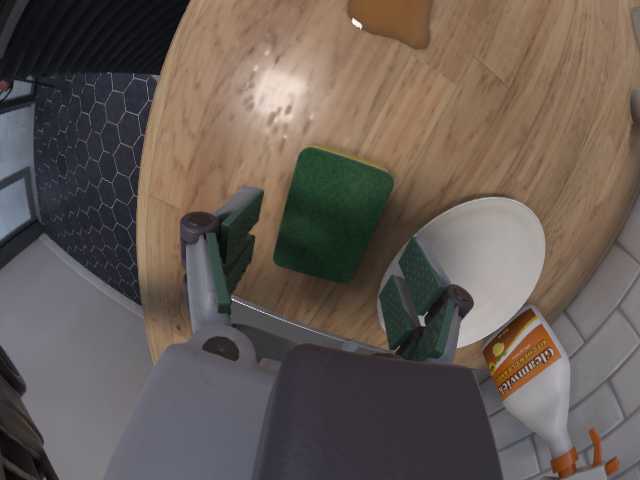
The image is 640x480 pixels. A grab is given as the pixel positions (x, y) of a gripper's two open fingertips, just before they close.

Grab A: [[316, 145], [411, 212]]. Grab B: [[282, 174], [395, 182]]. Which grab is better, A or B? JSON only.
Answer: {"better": "B", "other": "finger_hits_object"}

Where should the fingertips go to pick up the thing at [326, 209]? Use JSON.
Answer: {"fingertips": [[276, 195], [380, 227]]}

